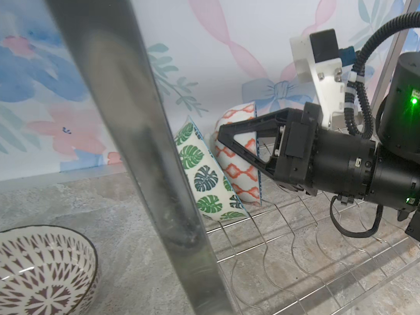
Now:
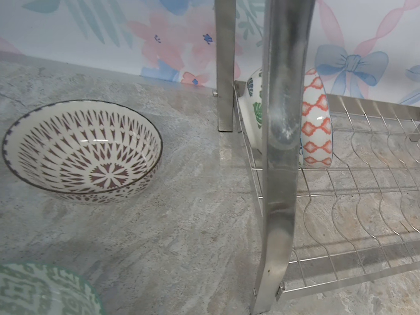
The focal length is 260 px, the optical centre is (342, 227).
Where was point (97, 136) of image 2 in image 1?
[23, 264]
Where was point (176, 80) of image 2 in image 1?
[103, 163]
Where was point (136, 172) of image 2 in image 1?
[78, 287]
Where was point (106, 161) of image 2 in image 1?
[41, 287]
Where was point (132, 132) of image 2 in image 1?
[61, 247]
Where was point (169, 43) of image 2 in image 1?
[81, 130]
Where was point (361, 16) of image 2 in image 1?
[276, 44]
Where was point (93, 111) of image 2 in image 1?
[9, 241]
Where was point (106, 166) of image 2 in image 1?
[43, 292]
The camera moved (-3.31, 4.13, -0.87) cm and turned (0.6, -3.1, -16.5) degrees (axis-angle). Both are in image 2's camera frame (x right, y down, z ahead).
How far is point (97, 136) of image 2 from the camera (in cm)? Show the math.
Same point in image 1: (23, 264)
Lens distortion: small, but non-square pixels can throw off triangulation
Depth by eye ≈ 28.6 cm
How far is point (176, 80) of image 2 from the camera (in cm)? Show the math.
Same point in image 1: (103, 163)
Lens distortion: small, but non-square pixels can throw off triangulation
Depth by eye ≈ 42.4 cm
